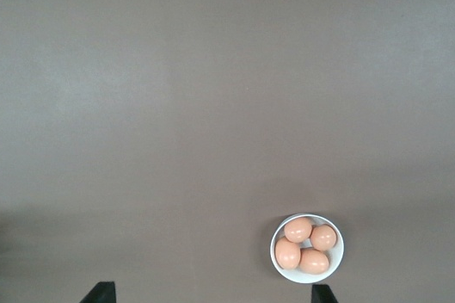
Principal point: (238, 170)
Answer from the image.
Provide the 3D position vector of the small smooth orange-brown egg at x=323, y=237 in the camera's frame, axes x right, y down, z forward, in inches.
(5.3, 4.2, 20.8)

